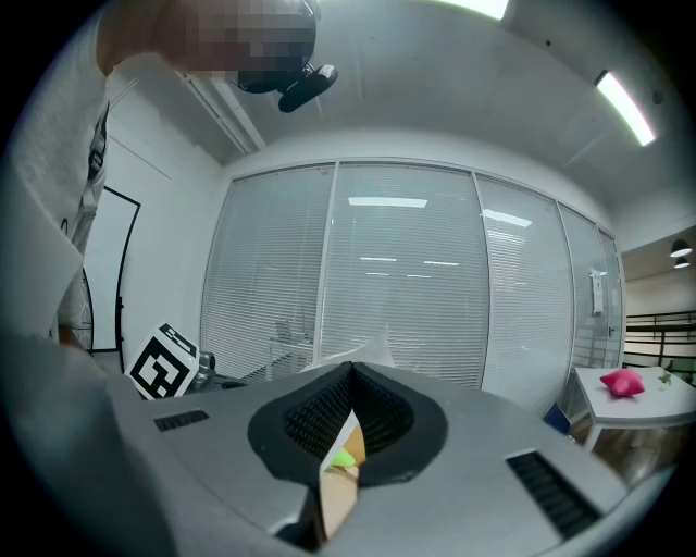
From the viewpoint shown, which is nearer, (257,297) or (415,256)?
(415,256)

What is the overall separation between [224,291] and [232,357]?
55.0 cm

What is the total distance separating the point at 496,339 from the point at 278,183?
2.080 m

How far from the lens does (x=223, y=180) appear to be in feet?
4.534

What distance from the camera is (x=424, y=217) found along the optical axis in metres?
1.051

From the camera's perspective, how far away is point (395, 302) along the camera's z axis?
38.90 inches

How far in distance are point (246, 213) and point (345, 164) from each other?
959 millimetres

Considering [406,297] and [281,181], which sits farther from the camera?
[281,181]

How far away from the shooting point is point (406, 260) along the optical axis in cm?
102.1

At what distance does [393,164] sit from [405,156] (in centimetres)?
14.5

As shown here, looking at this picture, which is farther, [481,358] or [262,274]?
[262,274]

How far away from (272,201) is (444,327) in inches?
63.03

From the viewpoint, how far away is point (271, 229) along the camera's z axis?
1.196 meters

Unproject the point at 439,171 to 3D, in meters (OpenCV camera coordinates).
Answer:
(0.730, -0.881, 1.100)

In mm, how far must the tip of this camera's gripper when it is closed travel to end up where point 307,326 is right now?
1018

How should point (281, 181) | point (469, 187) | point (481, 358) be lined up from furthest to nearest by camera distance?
1. point (281, 181)
2. point (469, 187)
3. point (481, 358)

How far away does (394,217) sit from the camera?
42.49 inches

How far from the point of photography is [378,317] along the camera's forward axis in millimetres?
988

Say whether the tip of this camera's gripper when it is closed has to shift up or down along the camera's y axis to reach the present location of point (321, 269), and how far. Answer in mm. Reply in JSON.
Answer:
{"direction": "up", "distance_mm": 120}

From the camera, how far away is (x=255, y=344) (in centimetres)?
107.8

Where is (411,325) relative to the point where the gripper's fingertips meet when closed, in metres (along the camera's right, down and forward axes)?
(0.382, 0.232, 0.845)

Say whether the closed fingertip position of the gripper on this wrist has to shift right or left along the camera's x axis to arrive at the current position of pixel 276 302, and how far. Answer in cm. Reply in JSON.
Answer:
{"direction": "left", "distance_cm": 51.4}

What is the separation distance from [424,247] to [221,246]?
167.8cm

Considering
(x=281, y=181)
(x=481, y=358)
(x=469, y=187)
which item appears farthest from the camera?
(x=281, y=181)

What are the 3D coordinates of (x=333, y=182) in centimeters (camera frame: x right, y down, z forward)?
(-13.3, -76.5, 117.9)

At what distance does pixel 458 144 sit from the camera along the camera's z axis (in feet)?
3.661

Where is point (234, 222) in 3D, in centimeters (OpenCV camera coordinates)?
(-105.3, -51.8, 126.8)
